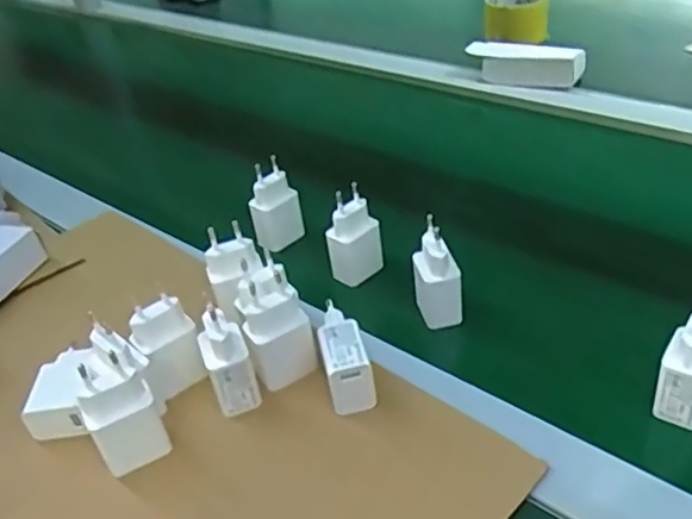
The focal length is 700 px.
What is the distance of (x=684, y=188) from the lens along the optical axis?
805 millimetres

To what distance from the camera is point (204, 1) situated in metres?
1.344

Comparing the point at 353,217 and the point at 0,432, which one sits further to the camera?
the point at 353,217

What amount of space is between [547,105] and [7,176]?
2.164 ft

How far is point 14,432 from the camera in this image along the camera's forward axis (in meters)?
0.468

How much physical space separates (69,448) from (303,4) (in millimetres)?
1297

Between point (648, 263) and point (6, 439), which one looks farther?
point (648, 263)

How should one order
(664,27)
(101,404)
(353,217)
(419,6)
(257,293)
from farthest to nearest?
1. (419,6)
2. (664,27)
3. (353,217)
4. (257,293)
5. (101,404)

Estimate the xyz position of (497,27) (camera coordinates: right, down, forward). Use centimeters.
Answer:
(20.1, -30.7, 93.0)

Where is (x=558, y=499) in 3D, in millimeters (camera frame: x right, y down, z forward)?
(114, 129, 378)

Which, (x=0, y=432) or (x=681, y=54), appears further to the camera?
(x=681, y=54)

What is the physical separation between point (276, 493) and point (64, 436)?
14.0cm

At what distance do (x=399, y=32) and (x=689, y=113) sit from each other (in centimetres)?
110.7

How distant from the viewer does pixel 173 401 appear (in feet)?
1.542

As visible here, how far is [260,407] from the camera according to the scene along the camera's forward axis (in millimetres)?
457

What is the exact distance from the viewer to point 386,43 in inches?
68.98

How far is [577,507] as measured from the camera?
1.221 feet

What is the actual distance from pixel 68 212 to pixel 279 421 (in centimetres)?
69.2

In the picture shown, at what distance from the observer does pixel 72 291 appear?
23.59 inches

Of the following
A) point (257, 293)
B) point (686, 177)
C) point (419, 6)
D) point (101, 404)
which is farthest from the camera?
point (419, 6)

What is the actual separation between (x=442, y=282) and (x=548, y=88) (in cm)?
41.6

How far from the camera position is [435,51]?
1.830 meters

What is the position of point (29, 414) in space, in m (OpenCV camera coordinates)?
(-0.198, 0.097, 0.443)
